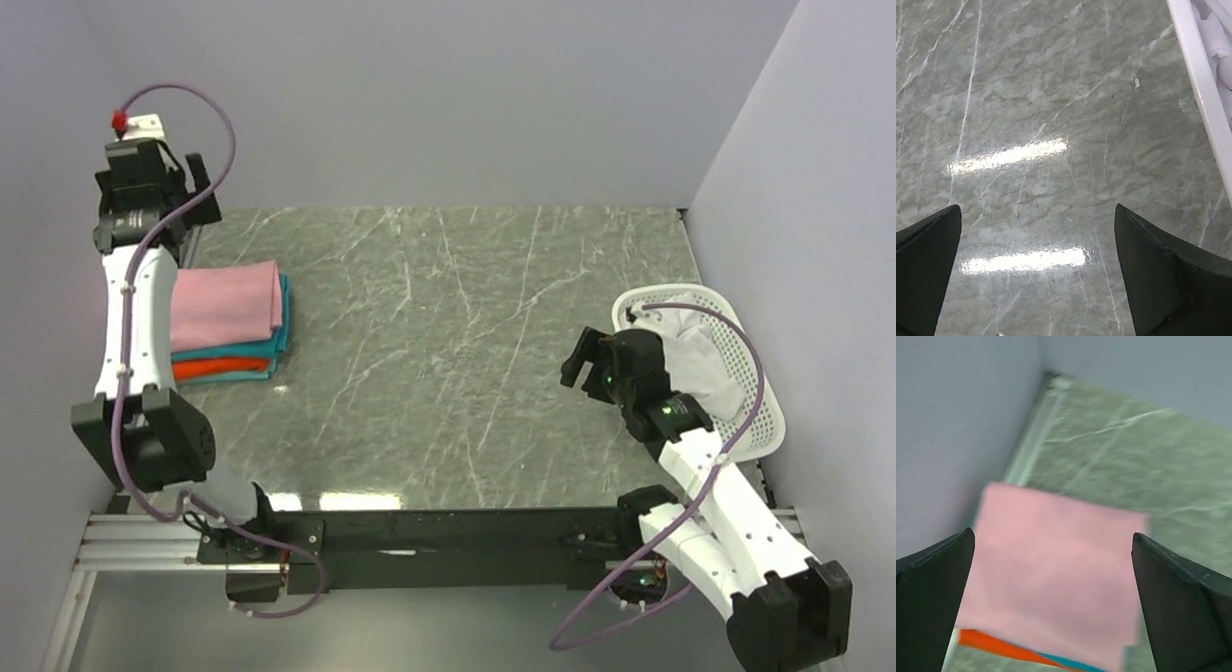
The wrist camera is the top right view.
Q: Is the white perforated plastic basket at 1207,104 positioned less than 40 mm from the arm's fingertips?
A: No.
